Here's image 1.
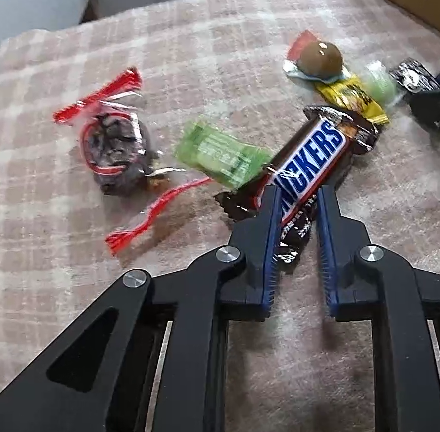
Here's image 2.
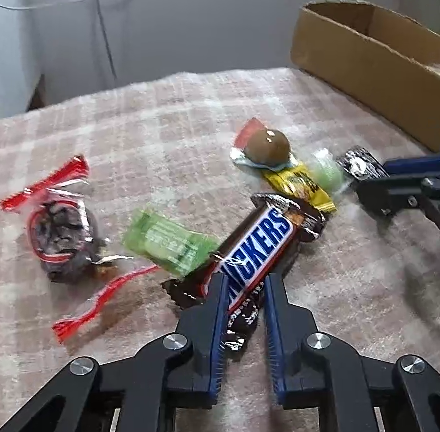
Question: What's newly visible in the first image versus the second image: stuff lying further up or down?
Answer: down

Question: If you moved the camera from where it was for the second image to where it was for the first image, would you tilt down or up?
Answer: down

